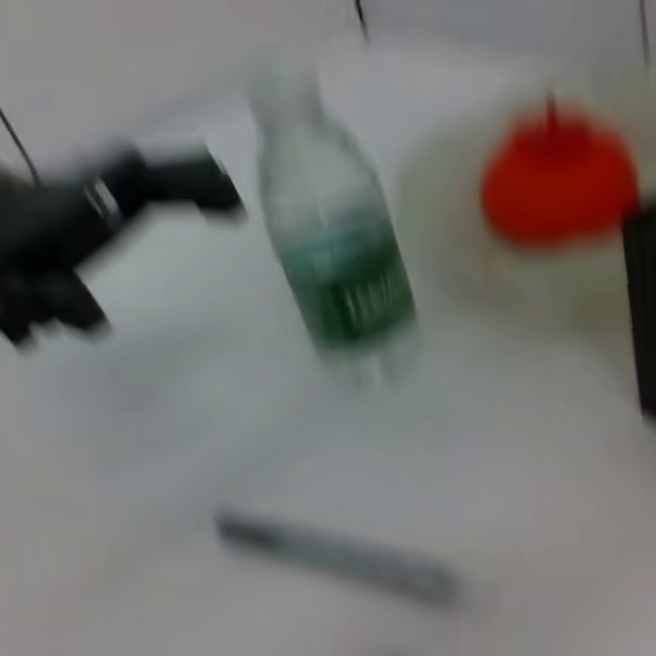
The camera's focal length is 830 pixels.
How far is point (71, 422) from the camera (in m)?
0.488
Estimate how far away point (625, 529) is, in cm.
31.8
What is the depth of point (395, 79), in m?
0.744
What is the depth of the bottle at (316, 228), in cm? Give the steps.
Physical span: about 5.7 cm
Opposite edges: (273, 243), (385, 205)
Apparent span = sqrt((385 - 273)^2 + (243 - 205)^2) = 118 px
Distance = focal length * physical span / apparent span = 830 * 5.7 / 118 = 40.1 cm
